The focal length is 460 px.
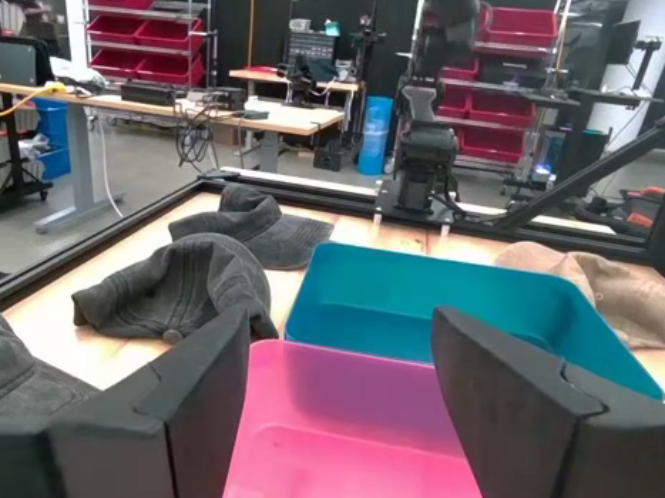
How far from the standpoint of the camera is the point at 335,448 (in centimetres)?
32.0

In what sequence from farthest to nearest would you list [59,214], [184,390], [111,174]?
1. [111,174]
2. [59,214]
3. [184,390]

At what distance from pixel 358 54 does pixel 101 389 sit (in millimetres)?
4110

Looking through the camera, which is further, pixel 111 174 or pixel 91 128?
pixel 111 174

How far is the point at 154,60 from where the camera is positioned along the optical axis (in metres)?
4.485

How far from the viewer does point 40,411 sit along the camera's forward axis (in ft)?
0.907

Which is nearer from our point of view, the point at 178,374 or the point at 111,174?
the point at 178,374

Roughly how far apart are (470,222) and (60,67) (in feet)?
8.878

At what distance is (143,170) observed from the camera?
372.2cm

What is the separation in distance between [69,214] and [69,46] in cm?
265.5

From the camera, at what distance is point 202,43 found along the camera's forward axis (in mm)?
4475

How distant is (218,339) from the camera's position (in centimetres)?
8.5

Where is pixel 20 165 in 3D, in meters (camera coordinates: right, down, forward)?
(-2.037, -0.545, 2.860)

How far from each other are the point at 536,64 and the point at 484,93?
0.434 m

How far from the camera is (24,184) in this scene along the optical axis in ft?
9.622

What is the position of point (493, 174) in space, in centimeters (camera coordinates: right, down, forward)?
(145.2, -67.8, 428.4)

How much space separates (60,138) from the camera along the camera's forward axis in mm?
3313

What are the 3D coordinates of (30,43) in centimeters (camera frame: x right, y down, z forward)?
(-157.6, -107.6, 228.7)

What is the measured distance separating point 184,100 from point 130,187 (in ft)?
4.312

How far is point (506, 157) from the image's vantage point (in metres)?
4.238

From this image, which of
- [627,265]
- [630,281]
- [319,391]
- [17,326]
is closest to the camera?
[319,391]

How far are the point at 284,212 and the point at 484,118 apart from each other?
3819 millimetres

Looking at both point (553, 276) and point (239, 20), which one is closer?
point (553, 276)
